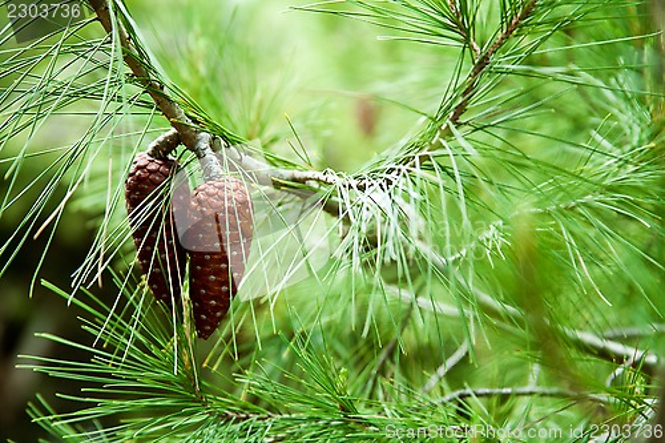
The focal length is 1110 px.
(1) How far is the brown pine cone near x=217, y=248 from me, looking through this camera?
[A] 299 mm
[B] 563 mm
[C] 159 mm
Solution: B
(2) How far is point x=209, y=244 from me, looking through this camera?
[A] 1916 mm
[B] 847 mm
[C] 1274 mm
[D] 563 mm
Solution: D
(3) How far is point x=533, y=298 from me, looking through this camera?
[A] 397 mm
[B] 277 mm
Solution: A
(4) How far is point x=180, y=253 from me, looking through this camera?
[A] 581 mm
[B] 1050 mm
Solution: A
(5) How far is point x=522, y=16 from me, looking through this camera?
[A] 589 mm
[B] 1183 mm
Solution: A
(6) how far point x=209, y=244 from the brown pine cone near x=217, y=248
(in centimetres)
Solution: 0.4 cm
